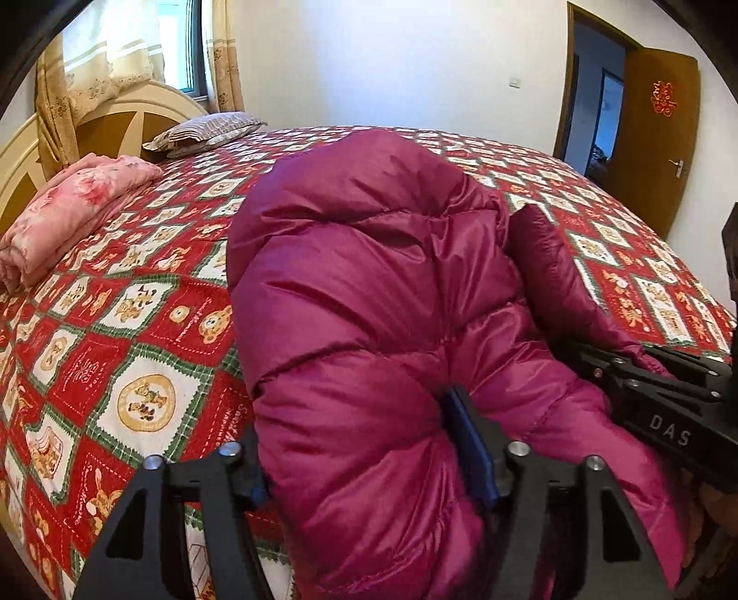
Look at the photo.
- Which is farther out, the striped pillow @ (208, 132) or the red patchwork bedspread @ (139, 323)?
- In terms of distance to the camera, between the striped pillow @ (208, 132) and the red patchwork bedspread @ (139, 323) the larger belongs to the striped pillow.
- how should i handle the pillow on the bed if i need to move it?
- grip it gently by an edge and lift
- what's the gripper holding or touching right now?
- a puffy magenta jacket
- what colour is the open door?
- brown
